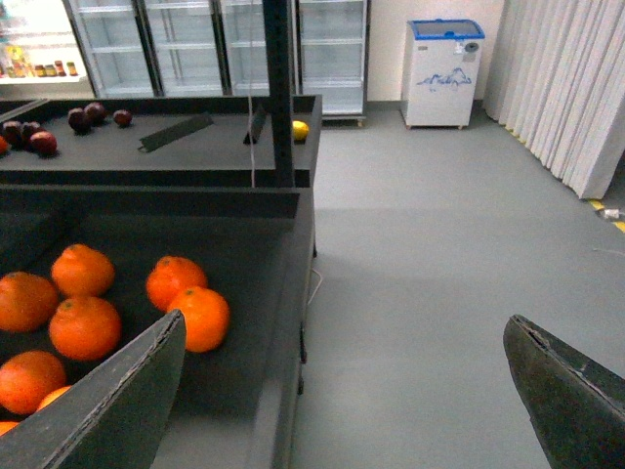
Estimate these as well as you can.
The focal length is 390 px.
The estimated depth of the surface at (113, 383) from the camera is 71 mm.
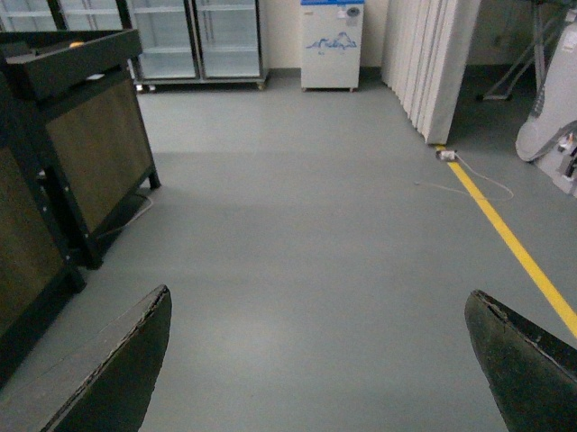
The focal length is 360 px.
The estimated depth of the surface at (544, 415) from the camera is 73 mm.
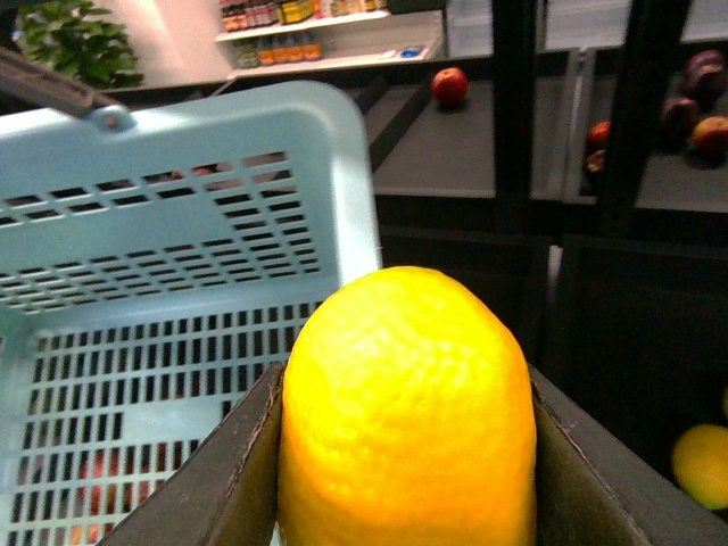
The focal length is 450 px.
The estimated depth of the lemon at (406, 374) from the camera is 72 mm.
